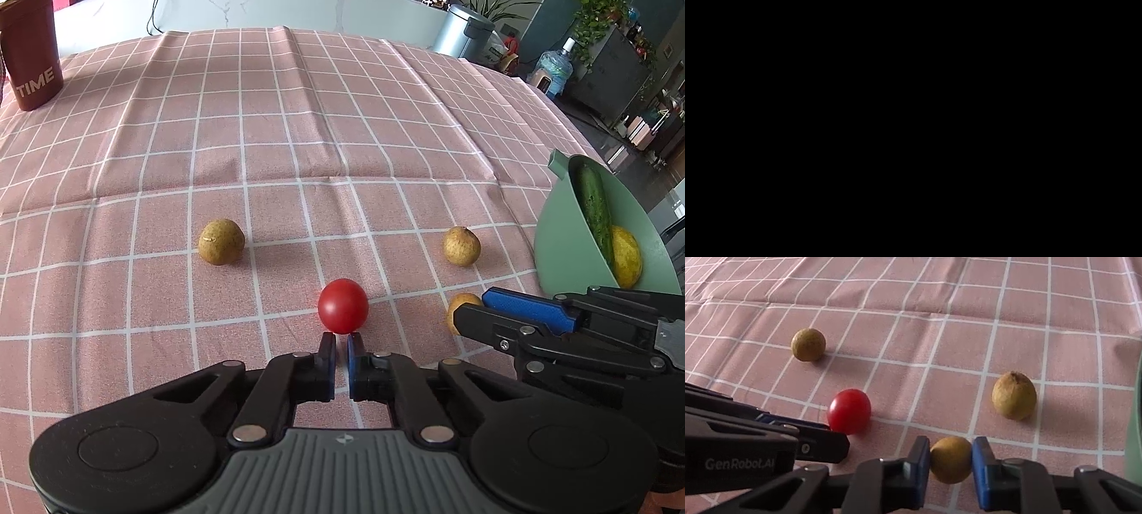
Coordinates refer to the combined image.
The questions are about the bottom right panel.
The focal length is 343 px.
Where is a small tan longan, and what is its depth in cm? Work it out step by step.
Location: (951, 460)
Endpoints: (951, 436), (951, 484)
Size in the image = 484 − 436 = 48 px
Real size ≈ 1.9 cm
Distance from the camera = focal length × real size / size in the image = 343 × 1.9 / 48 = 13.6 cm
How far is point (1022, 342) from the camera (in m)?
0.240
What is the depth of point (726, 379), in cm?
24.7
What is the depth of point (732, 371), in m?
0.252
